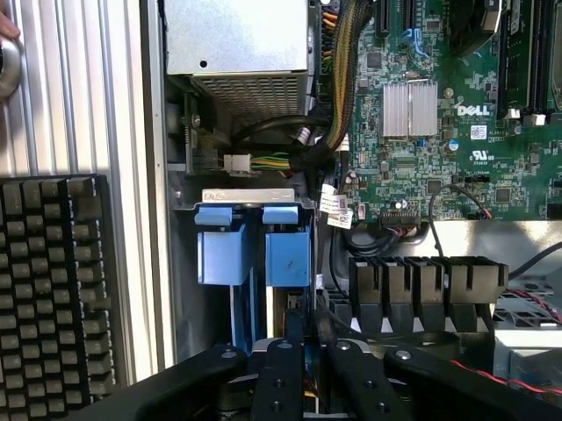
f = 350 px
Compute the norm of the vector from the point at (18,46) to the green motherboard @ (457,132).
40.8 cm.
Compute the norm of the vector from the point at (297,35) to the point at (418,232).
22.0 cm.
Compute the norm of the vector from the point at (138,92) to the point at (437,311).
31.6 cm.
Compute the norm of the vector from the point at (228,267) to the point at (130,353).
25.1 cm.
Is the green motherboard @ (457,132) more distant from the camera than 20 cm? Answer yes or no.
Yes.
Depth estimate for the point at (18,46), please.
32.3 cm.
